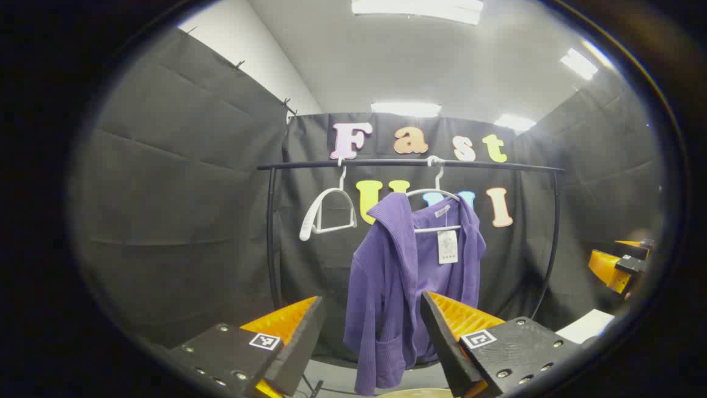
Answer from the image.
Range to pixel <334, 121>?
About 1.38 m
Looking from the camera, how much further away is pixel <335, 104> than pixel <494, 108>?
About 0.85 m
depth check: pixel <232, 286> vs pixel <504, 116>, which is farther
Pixel <504, 116>
